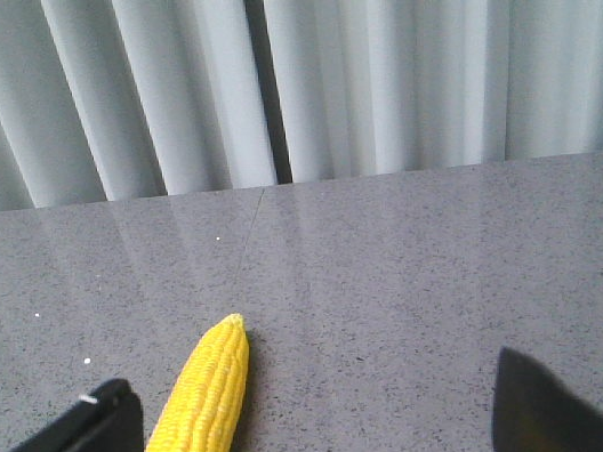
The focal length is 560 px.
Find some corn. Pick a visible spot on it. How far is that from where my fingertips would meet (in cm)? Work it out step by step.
Where the fingertips would meet: at (324, 415), depth ≈ 11.7 cm
Corn: at (189, 448), depth ≈ 32.4 cm
Forward = object depth - fingertip depth = 32.4 - 11.7 = 20.7 cm
Right of the fingertips ≈ -7.2 cm
Down from the fingertips ≈ 7.5 cm
Distance = √(forward² + right² + down²) = √(20.7² + (-7.2)² + 7.5²) = 23.2 cm
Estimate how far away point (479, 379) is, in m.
0.404
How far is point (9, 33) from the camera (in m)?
0.686
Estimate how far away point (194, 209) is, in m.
0.722
